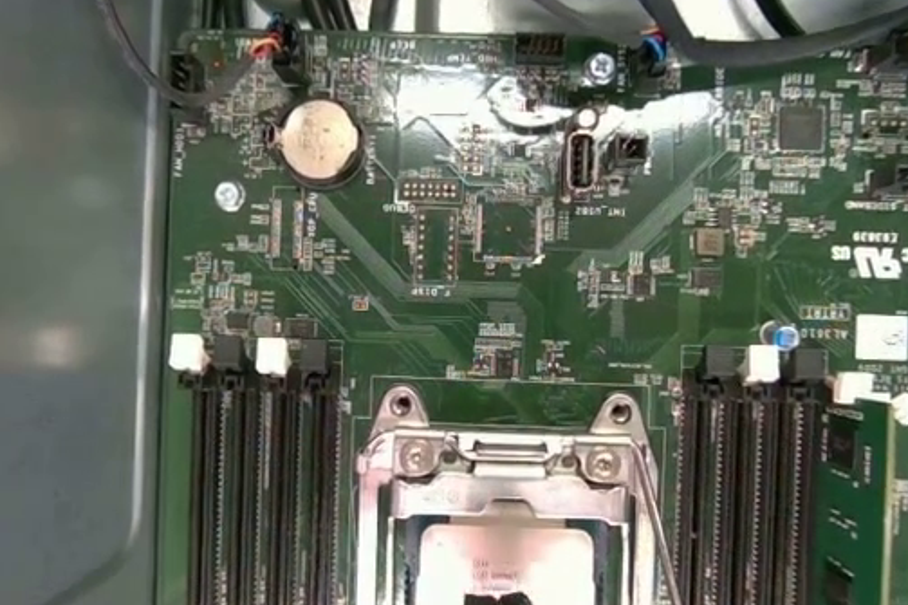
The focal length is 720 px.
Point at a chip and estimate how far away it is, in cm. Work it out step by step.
Location: (802, 121)
Edges: (778, 128), (824, 128)
Apparent size = 824 - 778 = 46 px
Real size ≈ 1.1 cm
Depth = focal length × real size / apparent size = 720 × 1.1 / 46 = 17.2 cm
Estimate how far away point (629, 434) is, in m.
0.180
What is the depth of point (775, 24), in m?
0.188
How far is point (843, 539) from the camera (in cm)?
16.2
